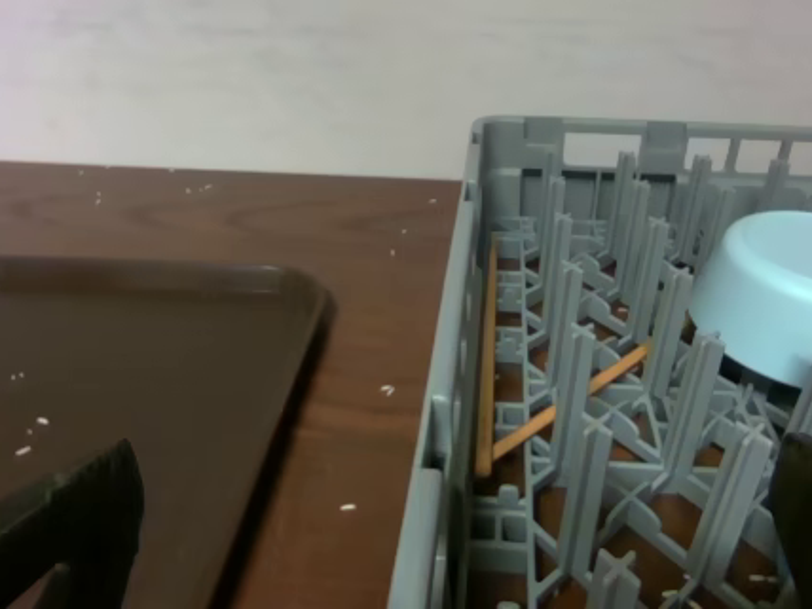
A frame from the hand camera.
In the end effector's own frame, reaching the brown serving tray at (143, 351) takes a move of 19.7 cm left, 13.5 cm down and 25.0 cm forward.
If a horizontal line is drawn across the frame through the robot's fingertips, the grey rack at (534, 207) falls above it.
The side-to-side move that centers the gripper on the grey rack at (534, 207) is 5.8 cm right.
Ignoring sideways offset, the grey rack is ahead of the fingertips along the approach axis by 40.8 cm.
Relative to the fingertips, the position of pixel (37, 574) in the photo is lower.
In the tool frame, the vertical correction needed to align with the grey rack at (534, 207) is 9.6 cm down.
